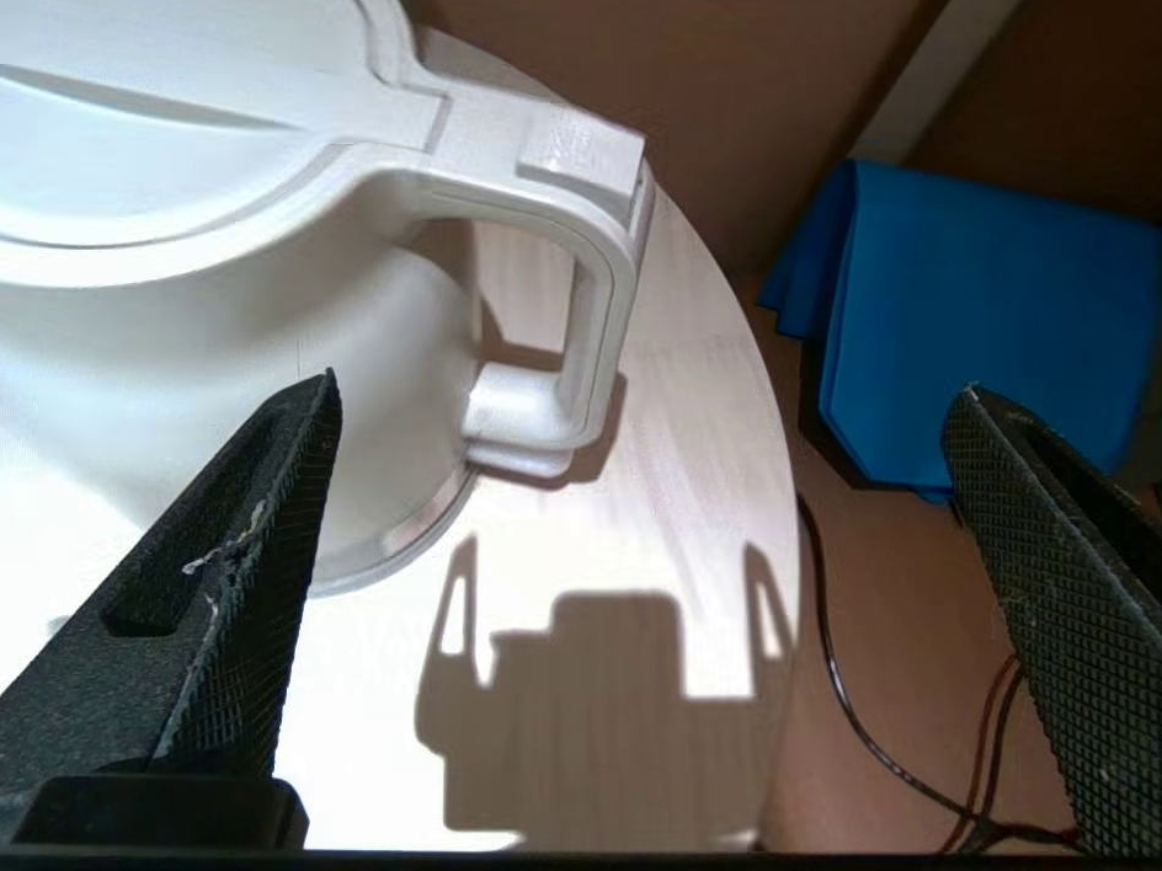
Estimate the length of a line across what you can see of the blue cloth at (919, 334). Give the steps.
Actual size ~ 32.1 cm
Edges: (760, 300), (1145, 383)
Size in the image = sqrt((1145 - 760)**2 + (383 - 300)**2) = 394 px
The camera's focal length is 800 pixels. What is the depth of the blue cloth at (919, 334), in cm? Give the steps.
Distance = focal length * actual size / size in the image = 800 * 32.1 / 394 = 65.2 cm
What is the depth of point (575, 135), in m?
0.16
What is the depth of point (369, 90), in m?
0.16
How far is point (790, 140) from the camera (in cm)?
66.1
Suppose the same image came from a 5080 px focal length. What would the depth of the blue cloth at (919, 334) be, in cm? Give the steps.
Distance = focal length * actual size / size in the image = 5080 * 32.1 / 394 = 413.9 cm
